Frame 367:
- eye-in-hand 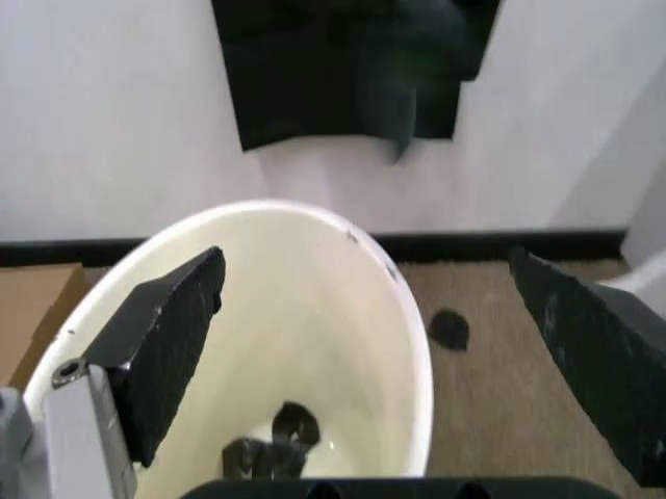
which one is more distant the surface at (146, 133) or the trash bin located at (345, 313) surface at (146, 133)
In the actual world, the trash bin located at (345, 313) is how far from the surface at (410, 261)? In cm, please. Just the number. 32.5
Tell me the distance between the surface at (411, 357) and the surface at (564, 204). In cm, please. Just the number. 48.3
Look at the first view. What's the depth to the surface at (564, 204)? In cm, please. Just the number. 56.8
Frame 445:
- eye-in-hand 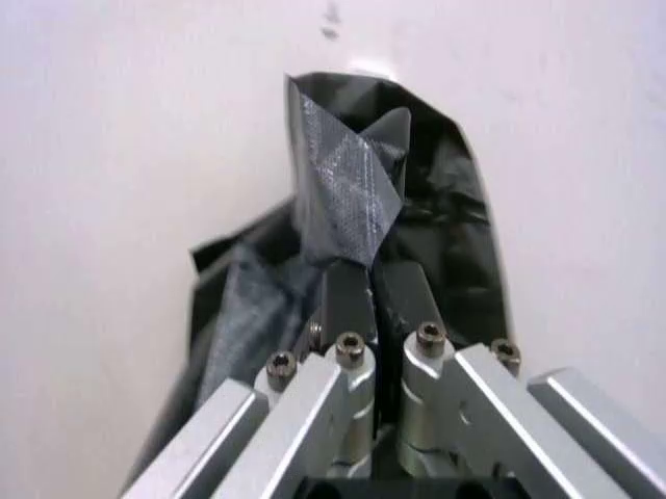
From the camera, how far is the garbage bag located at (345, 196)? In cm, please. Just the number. 12.7
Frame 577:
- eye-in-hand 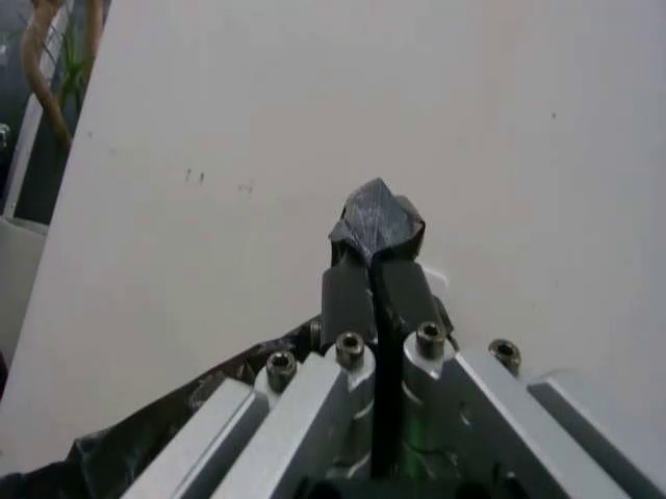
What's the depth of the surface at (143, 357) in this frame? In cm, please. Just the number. 60.7
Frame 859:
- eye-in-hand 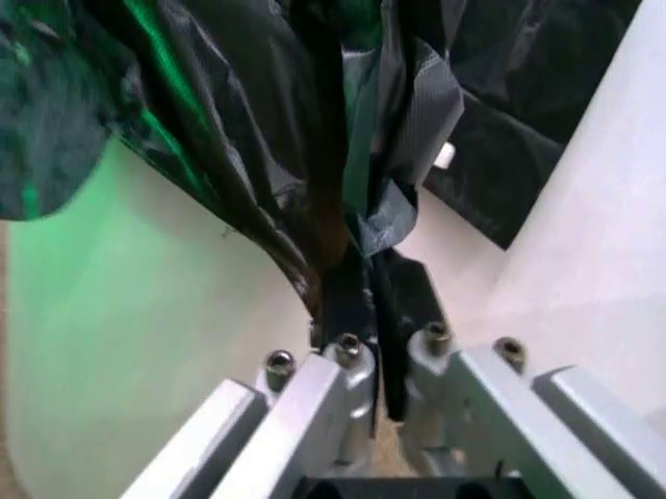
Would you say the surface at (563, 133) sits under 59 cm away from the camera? Yes.
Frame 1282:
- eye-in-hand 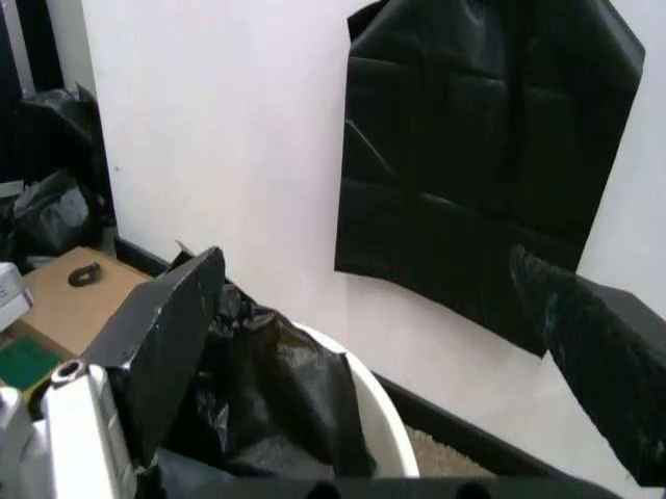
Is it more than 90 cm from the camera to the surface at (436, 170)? No.
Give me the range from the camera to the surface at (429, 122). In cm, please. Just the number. 42.3
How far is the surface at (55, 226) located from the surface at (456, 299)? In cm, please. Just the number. 85.5
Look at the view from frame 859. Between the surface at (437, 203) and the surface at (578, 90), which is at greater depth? surface at (437, 203)
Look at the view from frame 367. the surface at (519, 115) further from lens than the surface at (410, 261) No.
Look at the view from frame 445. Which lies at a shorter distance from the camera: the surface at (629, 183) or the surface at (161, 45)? surface at (629, 183)
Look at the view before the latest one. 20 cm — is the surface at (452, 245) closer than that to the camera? No.
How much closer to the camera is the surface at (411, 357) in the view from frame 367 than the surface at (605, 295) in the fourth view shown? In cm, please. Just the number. 20.8
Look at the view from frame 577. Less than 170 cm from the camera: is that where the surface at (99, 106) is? Yes.
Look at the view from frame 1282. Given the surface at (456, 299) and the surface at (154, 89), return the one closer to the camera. surface at (456, 299)
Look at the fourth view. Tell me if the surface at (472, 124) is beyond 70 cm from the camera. No.
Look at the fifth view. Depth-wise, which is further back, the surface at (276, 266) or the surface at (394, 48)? surface at (276, 266)
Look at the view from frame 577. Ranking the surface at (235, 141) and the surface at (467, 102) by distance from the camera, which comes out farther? surface at (235, 141)
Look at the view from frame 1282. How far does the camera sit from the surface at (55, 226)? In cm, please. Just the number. 75.9
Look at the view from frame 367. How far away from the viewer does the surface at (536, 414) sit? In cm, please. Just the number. 45.0
